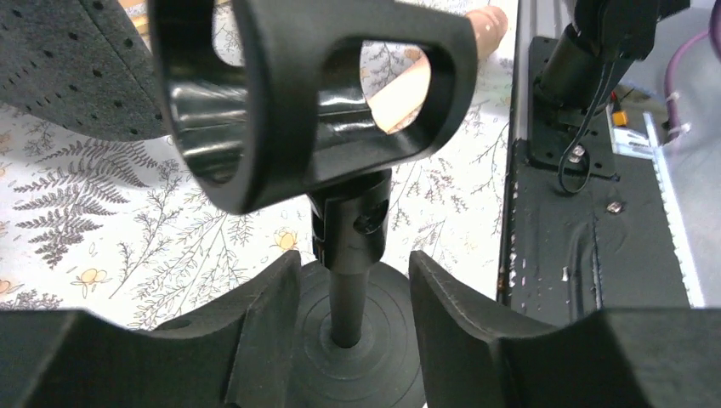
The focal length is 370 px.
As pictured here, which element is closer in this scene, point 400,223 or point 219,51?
point 400,223

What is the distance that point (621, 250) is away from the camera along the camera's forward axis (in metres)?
0.27

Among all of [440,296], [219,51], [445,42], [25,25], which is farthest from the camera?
[219,51]

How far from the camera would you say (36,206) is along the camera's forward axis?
276mm

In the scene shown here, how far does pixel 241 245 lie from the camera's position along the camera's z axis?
0.26 m

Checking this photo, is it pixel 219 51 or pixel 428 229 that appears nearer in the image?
pixel 428 229

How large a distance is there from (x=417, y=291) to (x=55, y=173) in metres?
0.32

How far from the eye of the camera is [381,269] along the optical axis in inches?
9.50

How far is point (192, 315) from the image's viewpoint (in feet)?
0.26

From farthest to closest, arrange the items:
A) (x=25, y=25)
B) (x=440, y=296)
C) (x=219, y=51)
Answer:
(x=219, y=51), (x=25, y=25), (x=440, y=296)

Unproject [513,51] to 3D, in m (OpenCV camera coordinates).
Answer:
(0.173, -0.179, 0.414)

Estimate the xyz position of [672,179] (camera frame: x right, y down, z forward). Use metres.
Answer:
(0.264, -0.024, 0.308)

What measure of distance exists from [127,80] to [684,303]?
0.38 meters

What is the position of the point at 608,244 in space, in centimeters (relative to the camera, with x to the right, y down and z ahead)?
(18.3, 2.7, 26.9)

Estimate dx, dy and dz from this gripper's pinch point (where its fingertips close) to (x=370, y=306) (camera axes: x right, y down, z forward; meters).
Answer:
(0.007, 0.042, 0.076)

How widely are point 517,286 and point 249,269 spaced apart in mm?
185

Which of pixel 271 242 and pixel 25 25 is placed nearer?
pixel 25 25

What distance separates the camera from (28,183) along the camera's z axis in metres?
0.29

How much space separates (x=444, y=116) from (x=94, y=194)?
12.25 inches

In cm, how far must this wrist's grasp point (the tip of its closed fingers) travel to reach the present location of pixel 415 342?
9.6

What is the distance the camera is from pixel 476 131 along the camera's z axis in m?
0.34

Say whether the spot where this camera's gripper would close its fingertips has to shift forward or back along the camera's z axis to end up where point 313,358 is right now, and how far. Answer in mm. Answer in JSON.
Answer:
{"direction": "forward", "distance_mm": 58}

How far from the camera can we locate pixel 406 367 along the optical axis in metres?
0.21

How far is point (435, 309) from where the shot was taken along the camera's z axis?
0.10 meters

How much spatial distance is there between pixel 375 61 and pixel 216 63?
13.80 inches

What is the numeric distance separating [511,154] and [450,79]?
0.29 metres

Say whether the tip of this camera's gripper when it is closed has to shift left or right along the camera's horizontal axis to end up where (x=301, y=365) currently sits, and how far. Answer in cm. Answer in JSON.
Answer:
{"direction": "left", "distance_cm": 3.2}
